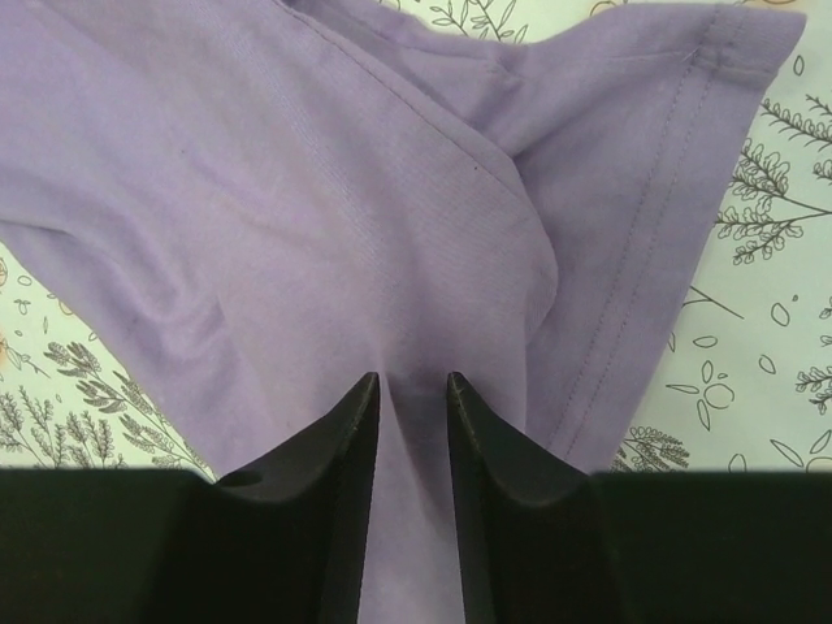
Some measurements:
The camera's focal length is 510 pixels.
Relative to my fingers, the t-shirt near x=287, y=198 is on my left.
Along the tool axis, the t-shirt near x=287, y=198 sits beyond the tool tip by 2.4 inches.
